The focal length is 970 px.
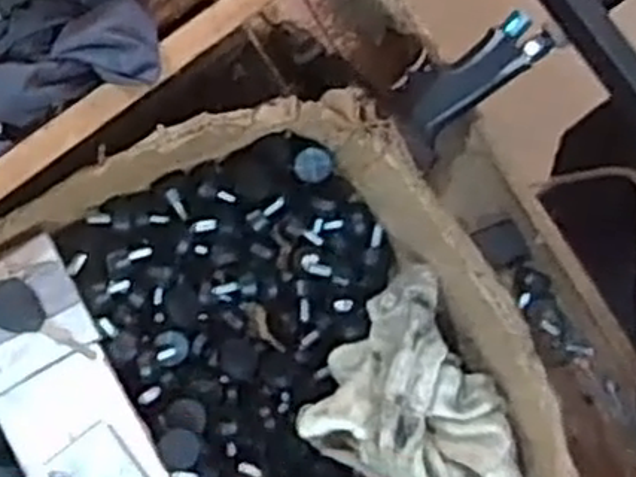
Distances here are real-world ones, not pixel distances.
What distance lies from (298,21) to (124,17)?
0.927 ft

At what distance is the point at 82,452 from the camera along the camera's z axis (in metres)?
0.644

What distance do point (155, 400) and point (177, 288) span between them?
0.266 ft

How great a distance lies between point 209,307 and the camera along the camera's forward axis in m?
0.725

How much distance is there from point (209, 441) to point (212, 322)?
0.086 m

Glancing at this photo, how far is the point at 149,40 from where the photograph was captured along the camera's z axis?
0.573 meters

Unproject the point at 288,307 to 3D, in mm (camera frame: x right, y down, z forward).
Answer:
(-24, 50, 724)

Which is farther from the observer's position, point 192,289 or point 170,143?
point 192,289

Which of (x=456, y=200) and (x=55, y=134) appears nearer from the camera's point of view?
(x=55, y=134)

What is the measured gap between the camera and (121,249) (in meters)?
0.680

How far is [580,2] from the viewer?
0.587 m

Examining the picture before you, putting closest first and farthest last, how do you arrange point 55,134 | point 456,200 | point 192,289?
1. point 55,134
2. point 192,289
3. point 456,200

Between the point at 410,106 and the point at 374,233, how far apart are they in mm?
133

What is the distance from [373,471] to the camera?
0.693 meters

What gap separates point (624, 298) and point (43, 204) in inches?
27.37

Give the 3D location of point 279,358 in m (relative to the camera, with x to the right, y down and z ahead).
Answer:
(-0.030, 0.086, 0.715)

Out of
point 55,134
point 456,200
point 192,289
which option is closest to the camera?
point 55,134

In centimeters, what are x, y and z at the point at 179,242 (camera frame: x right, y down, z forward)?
(-10.1, 0.3, 70.3)

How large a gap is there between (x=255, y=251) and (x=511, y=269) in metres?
0.229

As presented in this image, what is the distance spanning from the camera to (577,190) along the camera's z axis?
3.680 ft

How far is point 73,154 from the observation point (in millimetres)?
588

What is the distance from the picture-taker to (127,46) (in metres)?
0.565
